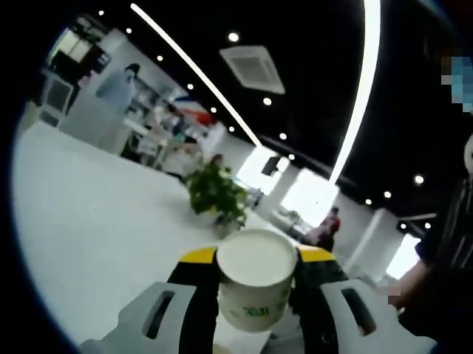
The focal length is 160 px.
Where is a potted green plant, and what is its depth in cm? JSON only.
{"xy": [214, 193], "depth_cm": 69.3}
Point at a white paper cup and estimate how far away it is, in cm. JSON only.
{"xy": [255, 284], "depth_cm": 7.5}
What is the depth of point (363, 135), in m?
2.429
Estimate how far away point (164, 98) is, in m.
3.886
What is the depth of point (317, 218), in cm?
484.1
